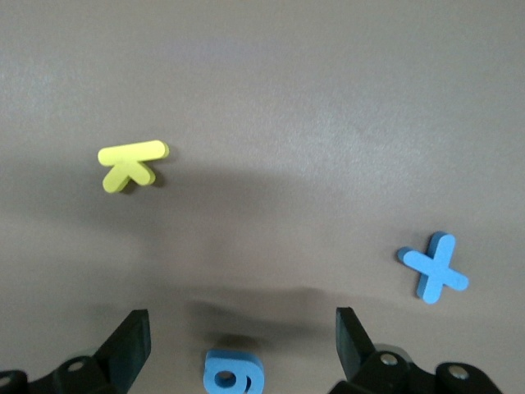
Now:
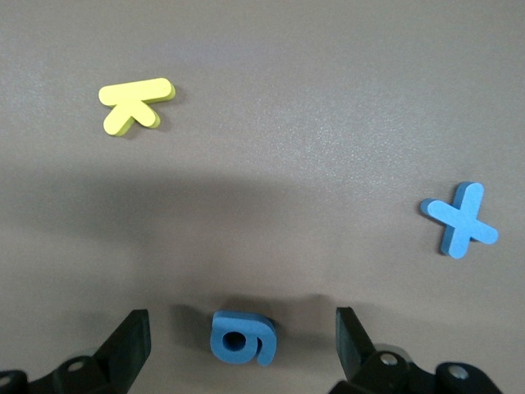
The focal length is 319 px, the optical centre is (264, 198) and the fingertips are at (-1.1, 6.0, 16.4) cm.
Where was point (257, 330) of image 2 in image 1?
[247, 369]
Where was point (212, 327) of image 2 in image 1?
[204, 365]
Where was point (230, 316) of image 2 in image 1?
[222, 356]
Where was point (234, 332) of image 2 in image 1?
[225, 371]
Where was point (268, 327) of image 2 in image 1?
[257, 366]
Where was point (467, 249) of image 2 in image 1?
[440, 294]
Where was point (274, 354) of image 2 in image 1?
[262, 389]
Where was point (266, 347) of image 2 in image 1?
[254, 384]
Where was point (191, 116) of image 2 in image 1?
[184, 172]
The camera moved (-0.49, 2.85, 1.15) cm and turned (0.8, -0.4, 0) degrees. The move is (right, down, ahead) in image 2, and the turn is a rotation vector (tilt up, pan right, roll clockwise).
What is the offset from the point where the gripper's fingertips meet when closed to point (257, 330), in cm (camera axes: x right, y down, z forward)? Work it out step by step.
In image 1: (247, 369)
Lens distortion: small
With the camera's turn undone = (247, 369) rotated by (-0.8, 0.4, 0) degrees = (249, 375)
Disparity in y = 375 - 330 = 45 px
Pixels from centre = 375 - 198 = 177 px
Depth = (focal length × move down - pixels from centre × move ahead) / disparity = (319 × 2.85 - 177 × 1.15) / 45 = (909.15 - 203.55) / 45 = 705.6 / 45 = 15.7 cm
Right of the camera = (x - centre x) × depth / focal length = (257 - 264) × 15.7 / 319 = -0.3 cm
Down from the camera = (y - centre y) × depth / focal length = (330 - 198) × 15.7 / 319 = 6.5 cm
From the fingertips = (right, down, depth) - fingertips = (-0.3, 6.5, 15.7) - (-1.1, 6.0, 16.4) = (0.8, 0.5, -0.7) cm
Would the fingertips close on that exact spot? yes
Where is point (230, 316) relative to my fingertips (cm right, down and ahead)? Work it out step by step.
In image 1: (222, 356)
Lens distortion: small
With the camera's turn undone = (222, 356) rotated by (-0.8, 0.4, 0) degrees = (224, 361)
Disparity in y = 361 - 316 = 45 px
Pixels from centre = 361 - 198 = 163 px
Depth = (focal length × move down - pixels from centre × move ahead) / disparity = (319 × 2.85 - 163 × 1.15) / 45 = (909.15 - 187.45) / 45 = 721.7 / 45 = 16.0 cm
Right of the camera = (x - centre x) × depth / focal length = (230 - 264) × 16.0 / 319 = -1.7 cm
Down from the camera = (y - centre y) × depth / focal length = (316 - 198) × 16.0 / 319 = 5.9 cm
From the fingertips = (right, down, depth) - fingertips = (-1.7, 5.9, 16.0) - (-1.1, 6.0, 16.4) = (-0.6, -0.1, -0.4) cm
Would the fingertips close on that exact spot? yes
